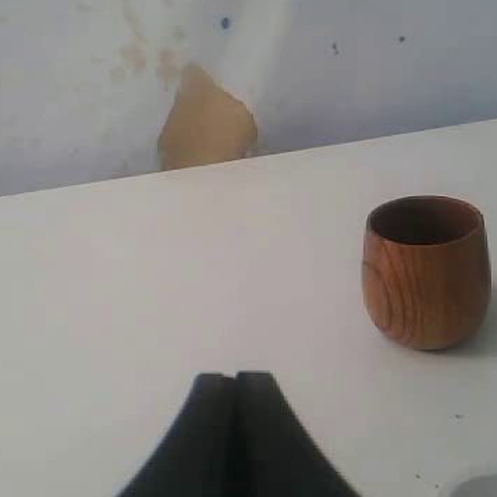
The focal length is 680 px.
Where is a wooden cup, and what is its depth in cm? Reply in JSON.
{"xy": [426, 262], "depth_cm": 37.6}
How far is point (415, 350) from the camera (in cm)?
41.7
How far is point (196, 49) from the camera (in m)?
0.71
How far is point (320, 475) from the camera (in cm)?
8.3
